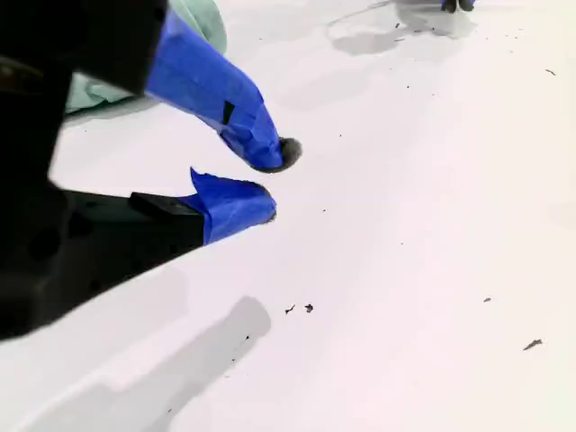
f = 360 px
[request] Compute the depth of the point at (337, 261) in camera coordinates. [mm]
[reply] 110 millimeters.
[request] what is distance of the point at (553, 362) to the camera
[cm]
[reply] 8 centimeters.
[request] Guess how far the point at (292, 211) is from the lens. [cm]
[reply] 13 centimeters.
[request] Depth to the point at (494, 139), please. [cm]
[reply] 15 centimeters.
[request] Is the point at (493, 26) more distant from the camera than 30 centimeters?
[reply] No.
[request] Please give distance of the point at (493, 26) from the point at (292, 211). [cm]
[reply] 20 centimeters.
